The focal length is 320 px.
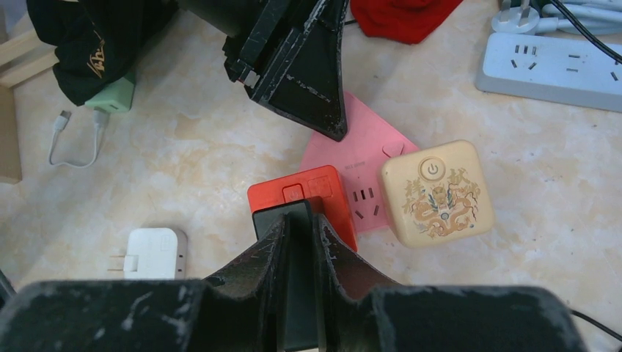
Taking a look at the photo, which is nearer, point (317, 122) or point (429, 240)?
point (429, 240)

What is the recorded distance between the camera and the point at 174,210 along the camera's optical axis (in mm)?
315

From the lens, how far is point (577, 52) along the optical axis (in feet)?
0.823

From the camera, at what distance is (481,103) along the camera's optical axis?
0.283 m

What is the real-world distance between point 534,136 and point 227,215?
282 mm

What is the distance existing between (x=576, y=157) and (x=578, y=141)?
0.045 ft

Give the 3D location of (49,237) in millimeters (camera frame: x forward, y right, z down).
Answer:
(335, -280, 64)

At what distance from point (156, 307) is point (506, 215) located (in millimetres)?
285

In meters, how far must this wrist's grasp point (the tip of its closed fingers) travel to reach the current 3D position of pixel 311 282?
0.029

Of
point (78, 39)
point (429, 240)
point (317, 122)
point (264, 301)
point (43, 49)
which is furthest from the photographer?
point (43, 49)

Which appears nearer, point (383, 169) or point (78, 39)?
point (383, 169)

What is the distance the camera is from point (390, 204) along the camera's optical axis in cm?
19.0

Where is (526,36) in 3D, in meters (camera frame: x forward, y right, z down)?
(0.262, 0.180, -0.119)

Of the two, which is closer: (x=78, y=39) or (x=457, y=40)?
(x=457, y=40)

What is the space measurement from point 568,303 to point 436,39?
24.9 centimetres

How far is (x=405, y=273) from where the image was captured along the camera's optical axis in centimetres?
26.1

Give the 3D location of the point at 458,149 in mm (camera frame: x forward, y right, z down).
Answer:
(183, 85, -16)

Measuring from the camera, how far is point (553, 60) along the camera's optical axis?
253mm

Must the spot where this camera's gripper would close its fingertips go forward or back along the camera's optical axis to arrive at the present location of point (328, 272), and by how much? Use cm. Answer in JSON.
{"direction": "back", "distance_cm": 6.2}

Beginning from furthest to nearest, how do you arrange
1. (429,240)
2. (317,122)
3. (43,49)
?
(43,49) > (317,122) > (429,240)

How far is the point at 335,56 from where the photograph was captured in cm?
20.7

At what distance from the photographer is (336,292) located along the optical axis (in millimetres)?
70

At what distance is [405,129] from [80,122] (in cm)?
36.4

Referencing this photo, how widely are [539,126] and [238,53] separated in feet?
0.832

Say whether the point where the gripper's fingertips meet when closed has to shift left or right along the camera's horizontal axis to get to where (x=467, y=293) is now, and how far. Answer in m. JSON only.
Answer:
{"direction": "right", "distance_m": 0.021}

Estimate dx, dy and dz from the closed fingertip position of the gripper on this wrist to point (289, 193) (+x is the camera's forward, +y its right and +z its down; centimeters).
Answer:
(4.7, -1.0, -1.1)

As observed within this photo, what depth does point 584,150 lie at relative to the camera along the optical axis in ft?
0.844
